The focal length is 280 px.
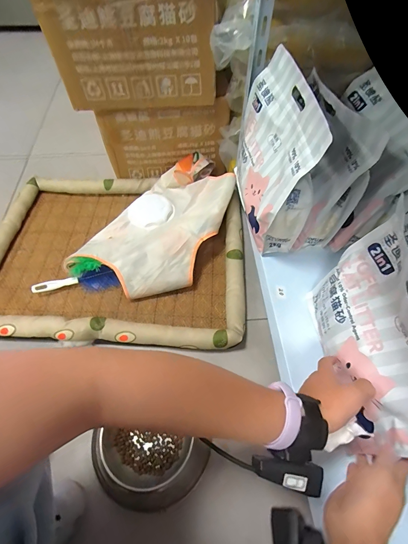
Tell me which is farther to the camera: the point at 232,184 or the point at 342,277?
the point at 232,184

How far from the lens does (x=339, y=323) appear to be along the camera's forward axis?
428 mm

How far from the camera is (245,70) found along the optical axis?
582mm

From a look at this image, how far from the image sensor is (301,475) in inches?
11.68

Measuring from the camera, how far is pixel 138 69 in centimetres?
54.8

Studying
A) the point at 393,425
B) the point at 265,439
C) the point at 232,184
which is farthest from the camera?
the point at 232,184

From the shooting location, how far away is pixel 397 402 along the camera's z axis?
32.7cm

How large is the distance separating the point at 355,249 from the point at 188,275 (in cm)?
32.8

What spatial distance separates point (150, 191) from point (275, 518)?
687 mm

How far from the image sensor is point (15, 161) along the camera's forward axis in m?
0.890

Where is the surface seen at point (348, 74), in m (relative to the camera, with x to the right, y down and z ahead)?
(0.282, -0.385, 0.554)

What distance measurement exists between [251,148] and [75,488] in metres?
0.661

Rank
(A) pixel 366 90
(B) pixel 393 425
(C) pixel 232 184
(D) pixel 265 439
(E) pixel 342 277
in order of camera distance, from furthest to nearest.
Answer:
(C) pixel 232 184 → (A) pixel 366 90 → (E) pixel 342 277 → (B) pixel 393 425 → (D) pixel 265 439

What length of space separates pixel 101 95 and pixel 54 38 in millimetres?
111

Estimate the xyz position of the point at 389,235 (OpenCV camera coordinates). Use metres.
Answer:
(0.246, -0.048, 0.376)

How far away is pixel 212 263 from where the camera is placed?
2.253 ft

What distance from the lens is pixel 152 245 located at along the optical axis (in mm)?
618

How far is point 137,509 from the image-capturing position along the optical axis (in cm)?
45.5

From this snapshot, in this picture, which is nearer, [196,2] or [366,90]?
[196,2]

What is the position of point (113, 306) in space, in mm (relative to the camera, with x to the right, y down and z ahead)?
(-198, 76, 622)

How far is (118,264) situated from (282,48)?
50.6 cm

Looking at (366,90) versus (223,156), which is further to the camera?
(223,156)

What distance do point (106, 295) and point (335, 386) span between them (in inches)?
19.29
